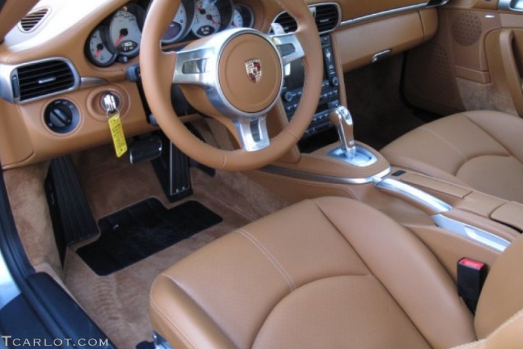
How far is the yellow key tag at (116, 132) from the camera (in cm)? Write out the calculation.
Edges: (112, 114), (122, 155)
Real span ≈ 13.5 cm
Span in the image = √((122 - 112)² + (155 - 114)²) = 42 px
Focal length ≈ 530 px
Depth = focal length · real span / span in the image = 530 · 13.5 / 42 = 170.4 cm
